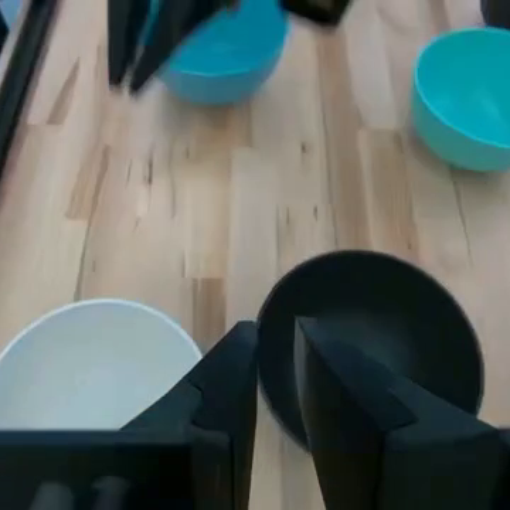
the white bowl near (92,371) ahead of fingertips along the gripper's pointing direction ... 202 millimetres
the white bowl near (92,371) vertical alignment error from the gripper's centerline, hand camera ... 144 millimetres down
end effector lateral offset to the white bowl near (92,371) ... 116 millimetres left
